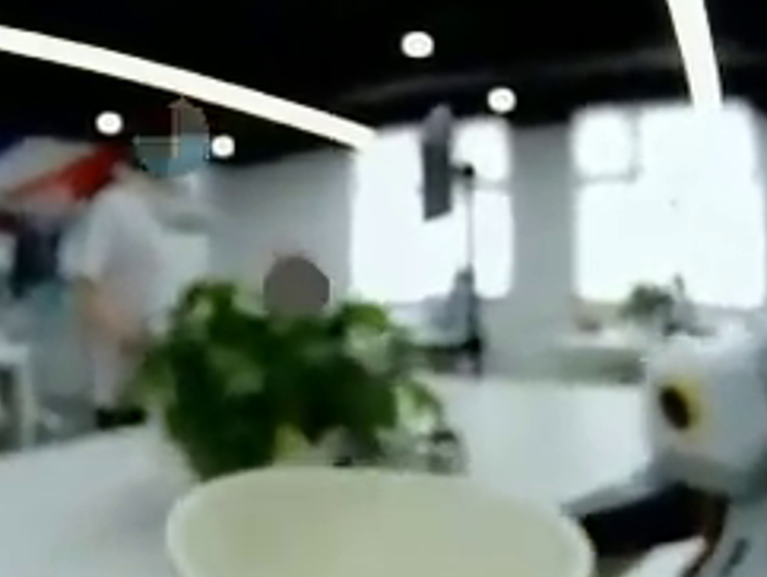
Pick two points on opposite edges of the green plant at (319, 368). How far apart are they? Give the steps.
Actual size ≈ 35.1 cm
Edge pixels: (137, 387), (421, 359)
Size in the image = √((421 - 137)² + (387 - 359)²) = 285 px
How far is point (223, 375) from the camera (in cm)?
70.2
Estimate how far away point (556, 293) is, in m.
5.38
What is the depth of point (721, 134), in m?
4.62
